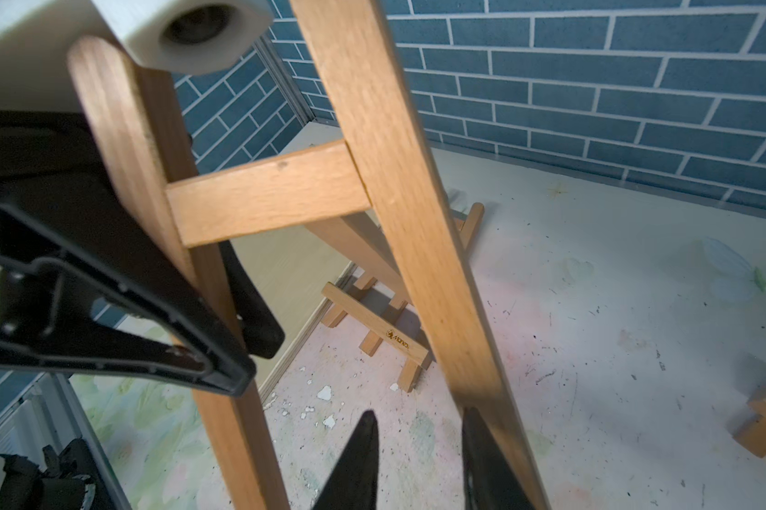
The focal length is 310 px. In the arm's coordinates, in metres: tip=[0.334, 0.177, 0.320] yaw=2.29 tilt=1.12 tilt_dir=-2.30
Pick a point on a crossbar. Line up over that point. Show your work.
Crossbar: at (272, 199)
Going straight down, the gripper lands at: (484, 475)
Error right in the image ≈ -0.028 m
Error up in the image ≈ 0.044 m
Image right, in the arm's axes = (cos(yaw), sin(yaw)) = (cos(2.29), sin(2.29)) = (-0.659, 0.752)
Image up, in the arm's axes = (-sin(yaw), cos(yaw)) = (-0.752, -0.659)
Move = error right × image right + error up × image up = -0.028 × (-0.659, 0.752) + 0.044 × (-0.752, -0.659) = (-0.015, -0.050) m
Target = tip + move = (0.334, 0.177) + (-0.015, -0.050) = (0.319, 0.127) m
Distance to move = √((-0.015)² + (-0.050)²) = 0.052 m
Lined up to begin with (within 0.02 m)? 0.052 ≥ 0.02, so no
